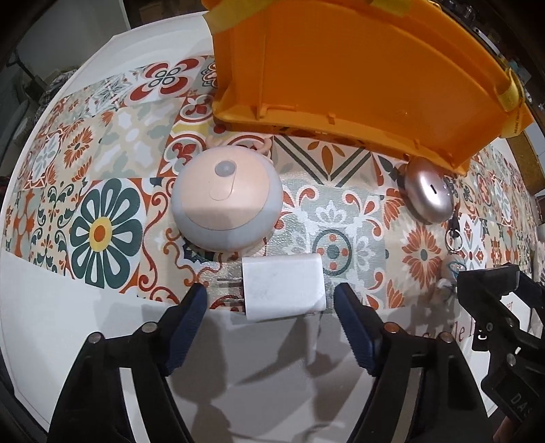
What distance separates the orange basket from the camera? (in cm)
About 10.2 centimetres.

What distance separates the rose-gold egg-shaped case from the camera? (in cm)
About 13.4 centimetres.

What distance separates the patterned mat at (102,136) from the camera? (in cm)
About 15.5 centimetres.

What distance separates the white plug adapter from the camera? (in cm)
About 11.1 centimetres.

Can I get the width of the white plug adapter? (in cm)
Looks like 4.5 centimetres.

